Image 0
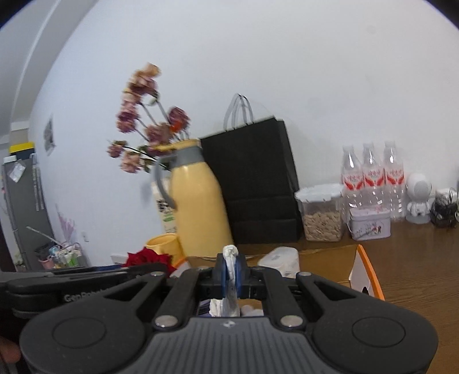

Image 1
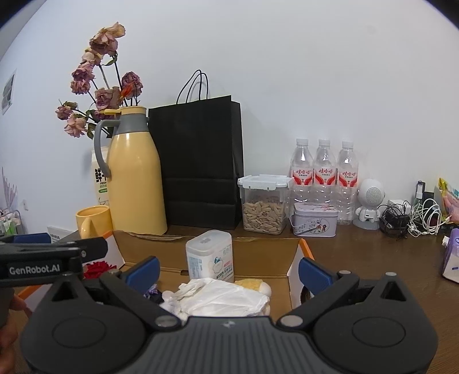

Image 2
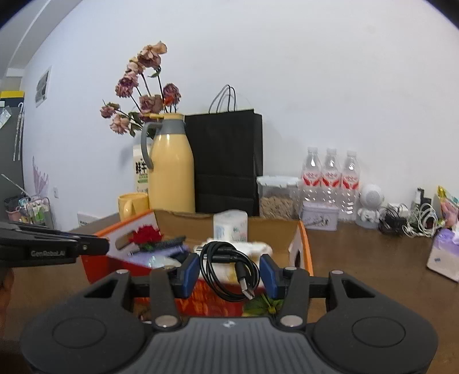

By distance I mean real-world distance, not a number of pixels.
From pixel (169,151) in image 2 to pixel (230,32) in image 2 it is 0.540 metres.
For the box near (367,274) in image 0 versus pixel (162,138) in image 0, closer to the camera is the box near (367,274) in image 0.
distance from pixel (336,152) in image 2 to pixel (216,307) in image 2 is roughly 0.582 metres
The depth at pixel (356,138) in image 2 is 0.569 metres.
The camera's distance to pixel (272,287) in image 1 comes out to 0.299 metres.
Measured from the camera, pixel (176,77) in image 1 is 0.566 metres away.
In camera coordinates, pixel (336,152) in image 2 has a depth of 0.591 metres.
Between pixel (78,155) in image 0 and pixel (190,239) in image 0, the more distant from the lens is pixel (78,155) in image 0.
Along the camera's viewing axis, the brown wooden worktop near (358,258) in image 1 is 0.357 metres out.
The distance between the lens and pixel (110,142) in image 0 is 0.963 metres.
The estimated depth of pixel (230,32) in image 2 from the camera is 0.608 metres.
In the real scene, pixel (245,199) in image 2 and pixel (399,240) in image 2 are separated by 0.471 metres, point to point.
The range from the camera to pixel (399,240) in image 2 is 0.439 metres.
